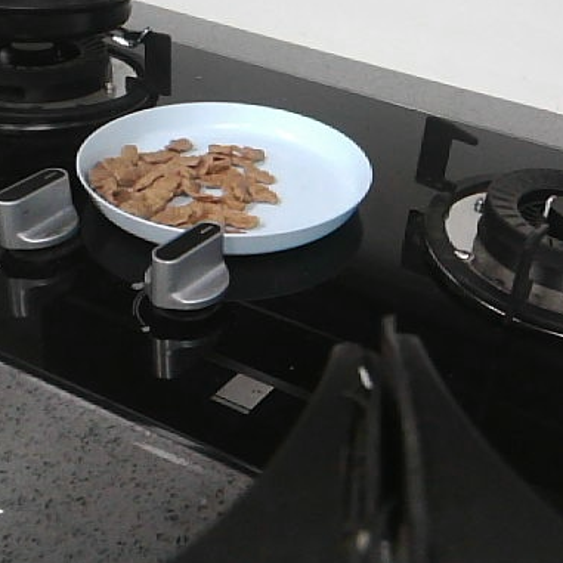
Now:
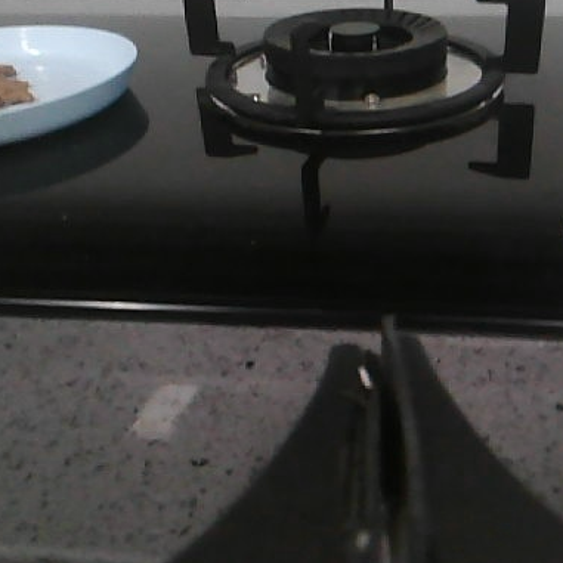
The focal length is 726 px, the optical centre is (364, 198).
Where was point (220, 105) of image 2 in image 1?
[433, 256]
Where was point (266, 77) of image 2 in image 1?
[478, 227]
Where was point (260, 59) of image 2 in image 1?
[476, 197]
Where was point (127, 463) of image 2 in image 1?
out of view
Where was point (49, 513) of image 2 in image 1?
out of view
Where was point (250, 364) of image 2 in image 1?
out of view
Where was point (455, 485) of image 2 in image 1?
on the gripper
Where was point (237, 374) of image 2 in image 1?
out of view
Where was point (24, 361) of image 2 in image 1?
hidden
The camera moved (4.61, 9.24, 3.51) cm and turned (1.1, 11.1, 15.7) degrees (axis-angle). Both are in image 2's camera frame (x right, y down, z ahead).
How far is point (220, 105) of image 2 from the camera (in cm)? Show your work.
In image 1: (433, 256)
Lens distortion: small
With the camera's turn undone = (433, 256) rotated by (-1.1, -11.1, -15.7) degrees = (309, 268)
Disparity in y = 268 - 105 = 163 px
Pixels from centre = 268 - 198 = 70 px
Depth = (focal length * move down - pixels from centre * move ahead) / disparity = (726 * 9.24 - 70 * 3.51) / 163 = (6708.24 - 245.7) / 163 = 6462.54 / 163 = 39.6 cm
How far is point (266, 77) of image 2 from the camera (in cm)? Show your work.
In image 1: (478, 227)
Lens distortion: small
With the camera's turn undone = (478, 227) rotated by (-1.1, -11.1, -15.7) degrees = (344, 228)
Disparity in y = 228 - 77 = 151 px
Pixels from centre = 228 - 198 = 30 px
Depth = (focal length * move down - pixels from centre * move ahead) / disparity = (726 * 9.24 - 30 * 3.51) / 151 = (6708.24 - 105.3) / 151 = 6602.94 / 151 = 43.7 cm
